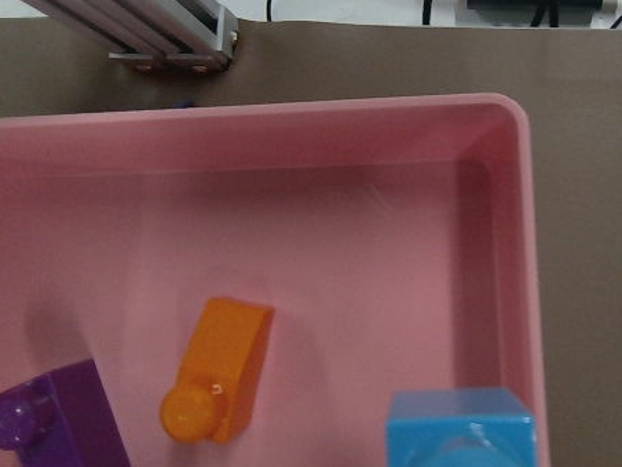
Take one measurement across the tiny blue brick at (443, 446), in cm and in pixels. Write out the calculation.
Real span: about 3.4 cm
Opposite edges: (387, 446), (535, 446)
Span in pixels = 535 - 387 = 148 px
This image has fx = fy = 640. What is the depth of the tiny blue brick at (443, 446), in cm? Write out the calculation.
Depth = focal length * real span / span in pixels = 640 * 3.4 / 148 = 14.7 cm
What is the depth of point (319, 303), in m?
0.347
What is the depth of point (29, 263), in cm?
36.6
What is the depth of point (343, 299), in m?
0.346
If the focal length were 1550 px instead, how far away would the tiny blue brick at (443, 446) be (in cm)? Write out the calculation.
Depth = focal length * real span / span in pixels = 1550 * 3.4 / 148 = 35.6 cm
